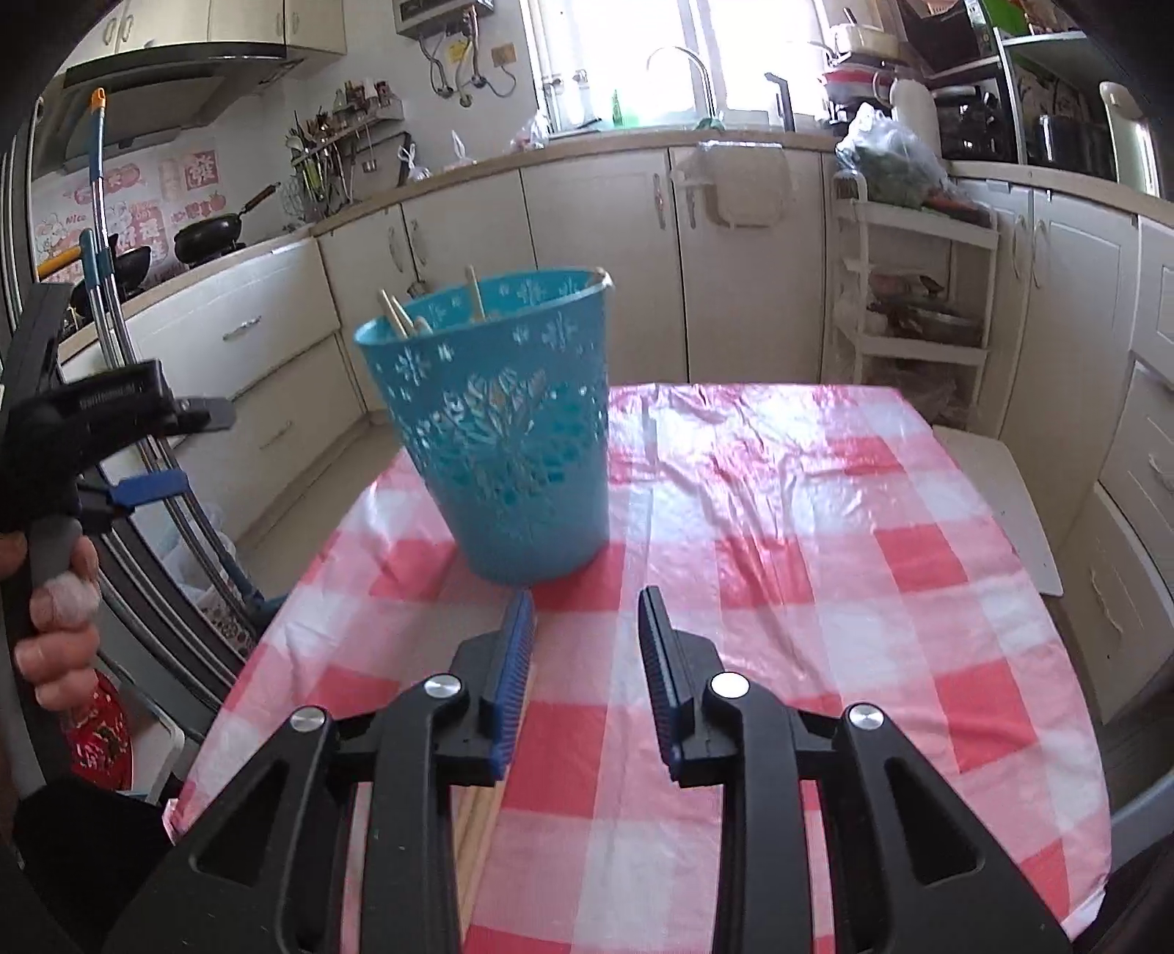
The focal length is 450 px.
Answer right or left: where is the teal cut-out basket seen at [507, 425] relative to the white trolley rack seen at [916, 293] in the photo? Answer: Left.
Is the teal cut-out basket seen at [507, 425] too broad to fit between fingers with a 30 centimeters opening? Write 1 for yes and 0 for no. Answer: 0
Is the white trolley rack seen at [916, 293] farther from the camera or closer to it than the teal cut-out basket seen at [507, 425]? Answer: Farther.
